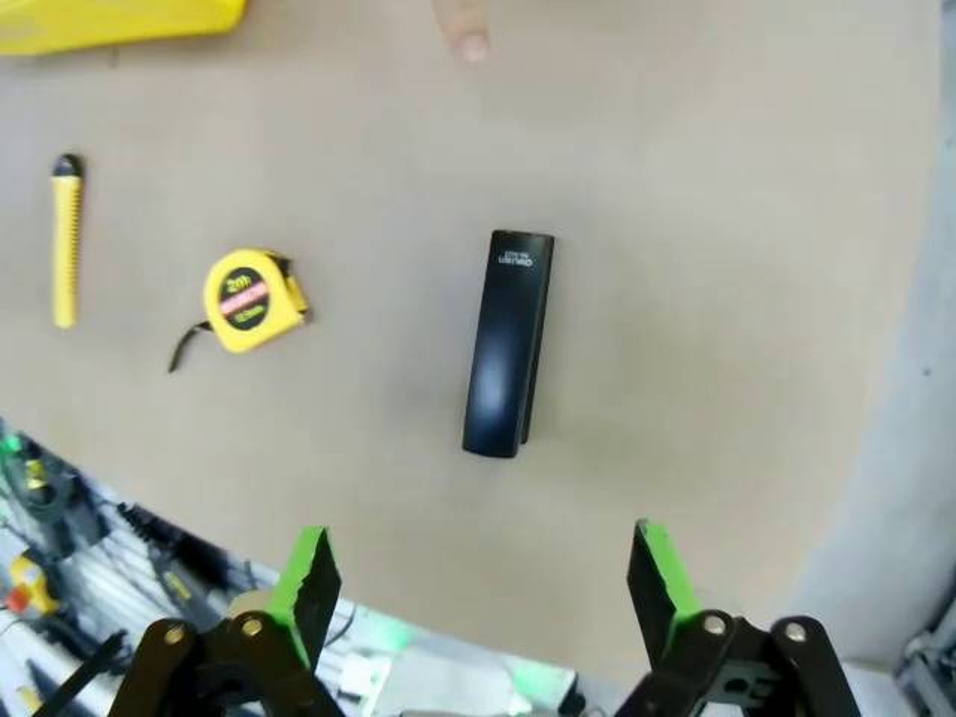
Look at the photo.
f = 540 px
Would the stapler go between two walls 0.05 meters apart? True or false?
true

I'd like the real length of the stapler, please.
0.110 meters

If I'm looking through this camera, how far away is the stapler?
0.260 meters

